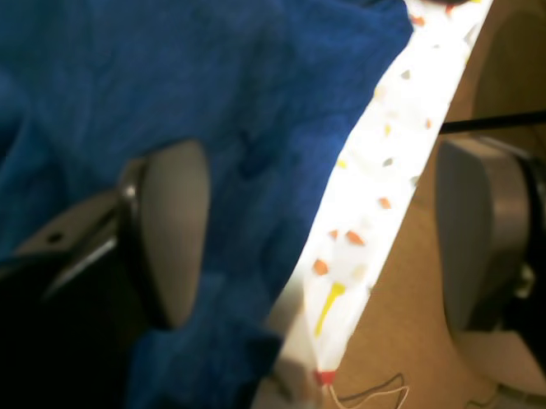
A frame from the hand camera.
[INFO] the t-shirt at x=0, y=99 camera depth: 14.7 cm
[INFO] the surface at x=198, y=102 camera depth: 18.4 cm
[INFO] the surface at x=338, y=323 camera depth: 22.8 cm
